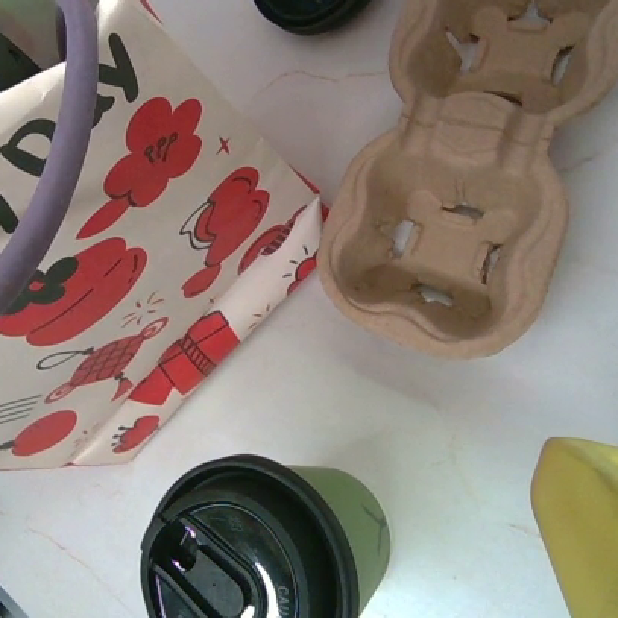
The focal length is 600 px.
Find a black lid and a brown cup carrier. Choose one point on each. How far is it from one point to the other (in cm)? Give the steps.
Black lid: pixel (242, 536), depth ≈ 21.5 cm
Brown cup carrier: pixel (448, 223), depth ≈ 31.5 cm
Gap across the image ≈ 16.3 cm
Depth gap = 31.5 − 21.5 = 10.0 cm
Distance = √(gap across the image² + depth gap²) = √(16.3² + 10.0²) = 19.1 cm
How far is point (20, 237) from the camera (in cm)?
13.9
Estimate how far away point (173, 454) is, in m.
0.379
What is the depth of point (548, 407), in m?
0.282
